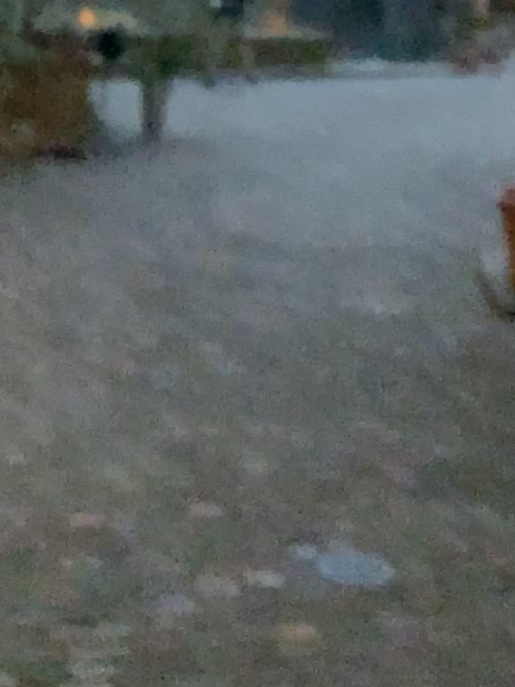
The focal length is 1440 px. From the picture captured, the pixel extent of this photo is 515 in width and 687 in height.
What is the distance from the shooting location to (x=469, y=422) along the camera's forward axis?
4779mm

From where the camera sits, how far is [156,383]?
16.4 feet

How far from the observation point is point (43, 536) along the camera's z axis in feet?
12.0

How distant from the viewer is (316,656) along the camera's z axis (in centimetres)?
308

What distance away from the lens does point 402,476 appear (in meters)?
4.23

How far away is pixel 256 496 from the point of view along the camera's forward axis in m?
4.00

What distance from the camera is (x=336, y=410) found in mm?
4828

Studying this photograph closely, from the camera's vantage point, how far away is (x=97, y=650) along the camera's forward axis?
10.1 ft
